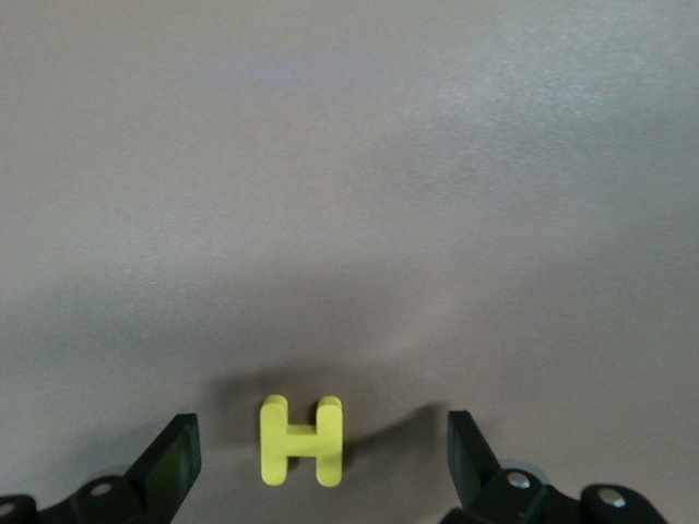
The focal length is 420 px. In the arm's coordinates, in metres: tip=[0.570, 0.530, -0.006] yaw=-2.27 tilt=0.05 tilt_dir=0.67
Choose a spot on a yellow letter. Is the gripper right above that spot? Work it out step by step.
Yellow letter: at (282, 441)
Where the gripper would land: (324, 417)
Gap right in the picture ≈ -0.013 m
Gap up in the picture ≈ -0.002 m
Picture right, in the arm's axes = (cos(yaw), sin(yaw)) = (cos(-2.27), sin(-2.27)) = (-0.644, -0.765)
Picture up, in the arm's axes = (-sin(yaw), cos(yaw)) = (0.765, -0.644)
Move = gap right × picture right + gap up × picture up = -0.013 × (-0.644, -0.765) + (-0.002) × (0.765, -0.644) = (0.007, 0.011) m
Goal = tip + move = (0.570, 0.530) + (0.007, 0.011) = (0.577, 0.541) m
Length of the move = √(0.007² + 0.011²) = 0.013 m
Lined up (within 0.02 m)? 0.013 < 0.02, so yes
